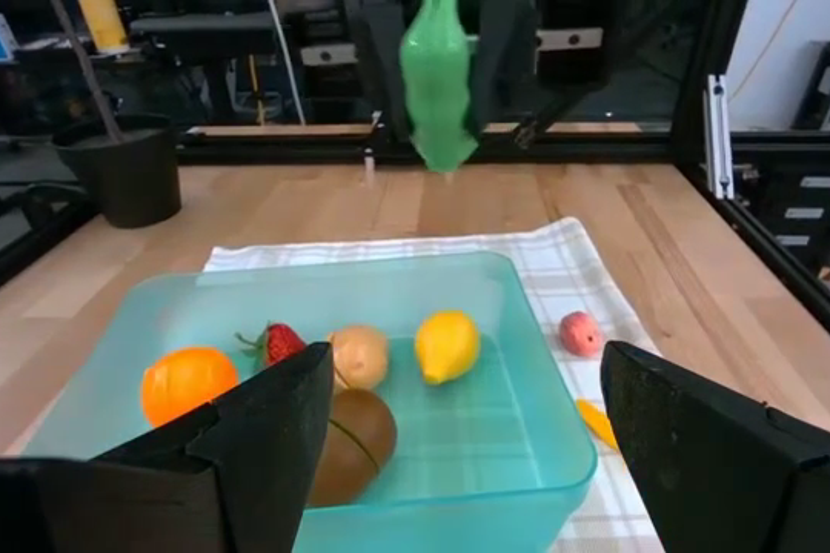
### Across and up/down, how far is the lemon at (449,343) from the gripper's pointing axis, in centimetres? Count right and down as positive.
(0.9, 9.1)

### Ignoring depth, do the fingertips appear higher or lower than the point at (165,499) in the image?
higher

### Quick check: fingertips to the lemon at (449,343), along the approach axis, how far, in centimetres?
19.1

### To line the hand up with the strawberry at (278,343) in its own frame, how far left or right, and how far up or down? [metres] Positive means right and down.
(-0.106, 0.100)

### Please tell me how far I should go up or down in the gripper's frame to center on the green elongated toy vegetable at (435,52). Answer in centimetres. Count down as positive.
-7.5

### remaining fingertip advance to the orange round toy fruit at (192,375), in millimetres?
154

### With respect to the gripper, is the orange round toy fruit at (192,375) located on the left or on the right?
left

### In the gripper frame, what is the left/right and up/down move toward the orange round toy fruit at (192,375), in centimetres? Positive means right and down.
(-14.1, 9.4)

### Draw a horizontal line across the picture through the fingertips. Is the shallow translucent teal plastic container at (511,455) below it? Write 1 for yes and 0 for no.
1

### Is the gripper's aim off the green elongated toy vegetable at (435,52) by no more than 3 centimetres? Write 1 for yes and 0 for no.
0

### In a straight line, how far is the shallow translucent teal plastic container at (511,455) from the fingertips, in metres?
0.204

